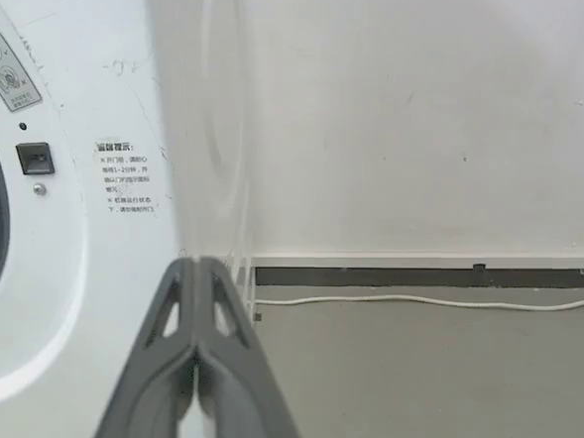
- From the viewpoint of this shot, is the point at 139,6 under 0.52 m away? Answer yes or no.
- Yes
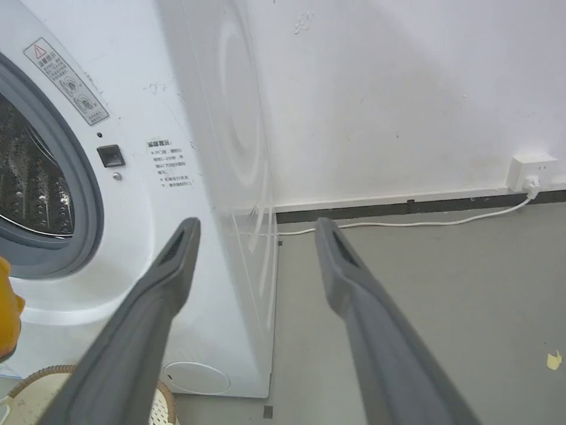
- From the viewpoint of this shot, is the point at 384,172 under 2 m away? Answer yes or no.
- Yes
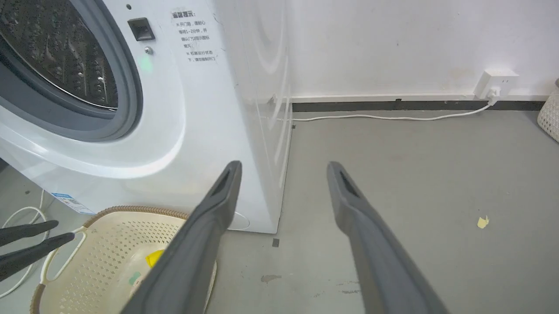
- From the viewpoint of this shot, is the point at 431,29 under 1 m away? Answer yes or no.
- Yes
